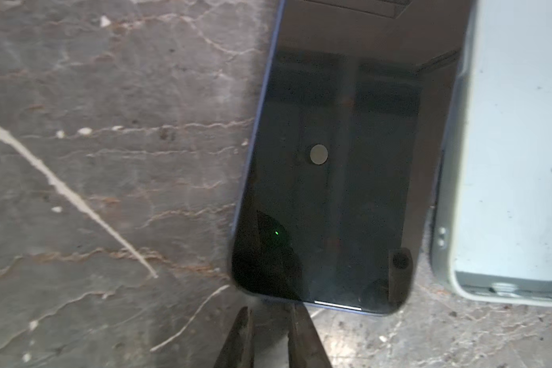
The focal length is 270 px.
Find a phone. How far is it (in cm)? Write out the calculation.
Pixel: (329, 230)
Edges: (258, 108), (440, 146)
Apparent size = sqrt((440 - 258)^2 + (146 - 108)^2) = 186 px
Physical size ≈ 7.1 cm
Depth = focal length * physical size / apparent size = 270 * 7.1 / 186 = 10.3 cm
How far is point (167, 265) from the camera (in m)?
0.092
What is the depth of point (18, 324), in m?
0.084
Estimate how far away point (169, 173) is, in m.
0.092
